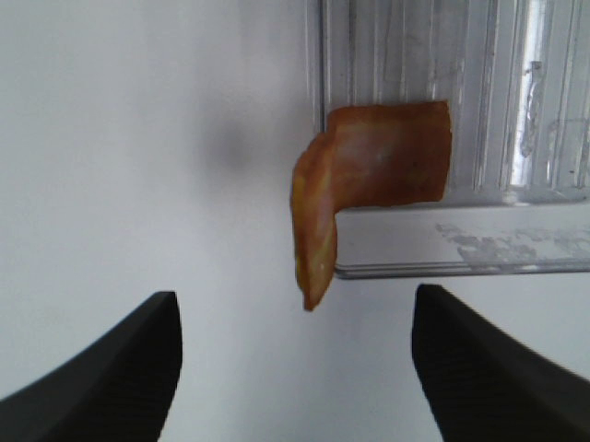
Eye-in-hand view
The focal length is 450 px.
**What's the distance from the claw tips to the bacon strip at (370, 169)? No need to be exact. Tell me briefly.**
From the fingertips, the distance to the bacon strip at (370, 169) comes to 4 in.

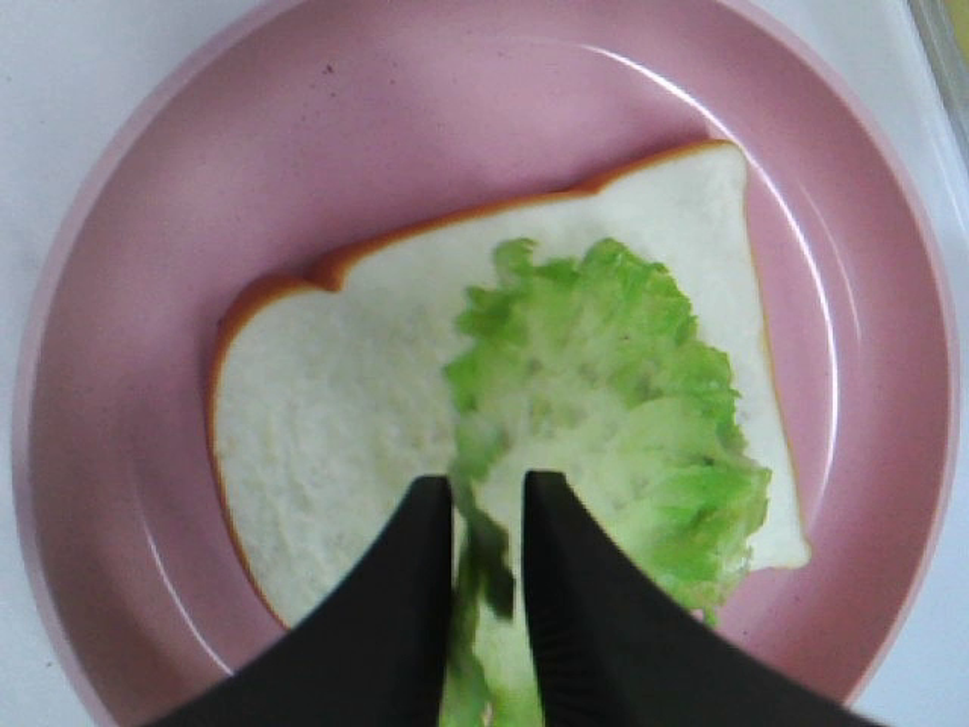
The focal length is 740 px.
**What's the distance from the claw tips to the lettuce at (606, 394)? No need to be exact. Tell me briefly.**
From the fingertips, the distance to the lettuce at (606, 394) comes to 2 in.

